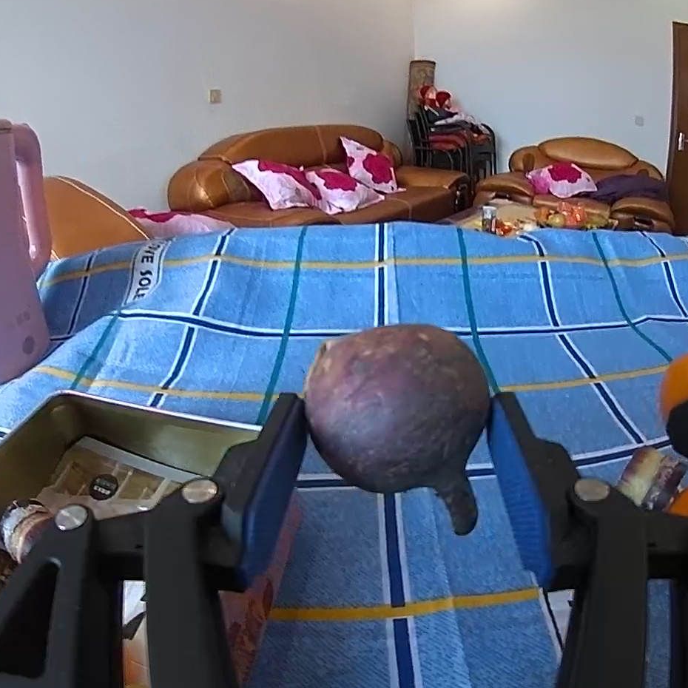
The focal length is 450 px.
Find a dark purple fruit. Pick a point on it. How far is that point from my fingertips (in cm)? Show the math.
Where the fingertips would meet: at (394, 406), depth ≈ 13.1 cm
Dark purple fruit: at (399, 398), depth ≈ 10.0 cm
Ahead = object depth − fingertip depth = 10.0 − 13.1 = -3.1 cm
Right of the fingertips ≈ 0.1 cm
Down from the fingertips ≈ -1.0 cm
Straight-line distance = √(ahead² + right² + down²) = √((-3.1)² + 0.1² + (-1.0)²) = 3.3 cm
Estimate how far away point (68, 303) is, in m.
0.373
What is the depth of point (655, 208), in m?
2.919
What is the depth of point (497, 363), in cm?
33.3
